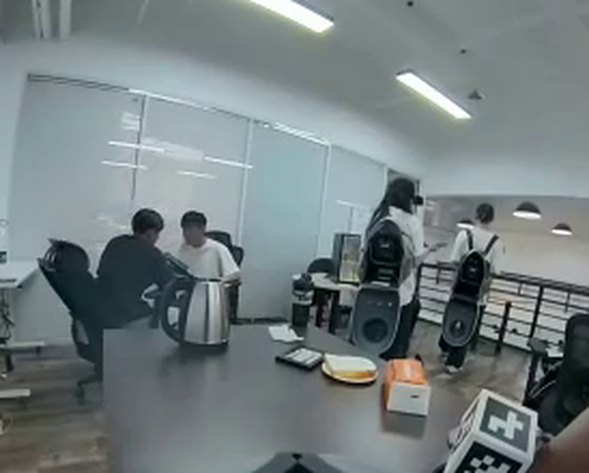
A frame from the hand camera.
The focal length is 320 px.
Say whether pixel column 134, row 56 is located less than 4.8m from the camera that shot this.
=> yep
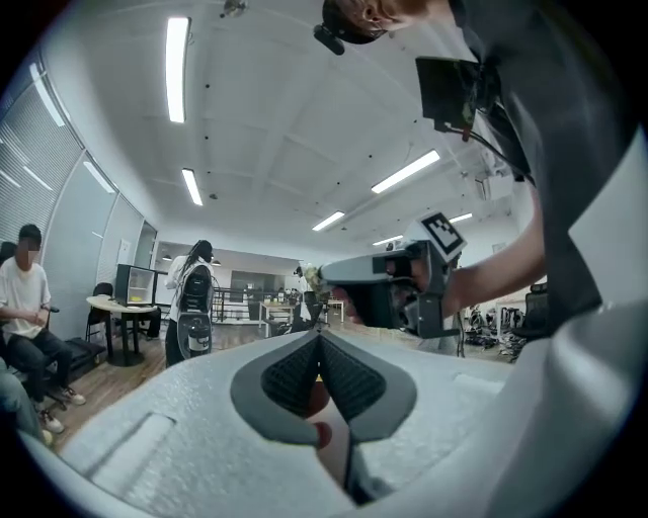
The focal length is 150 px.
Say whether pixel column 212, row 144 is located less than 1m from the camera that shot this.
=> nope
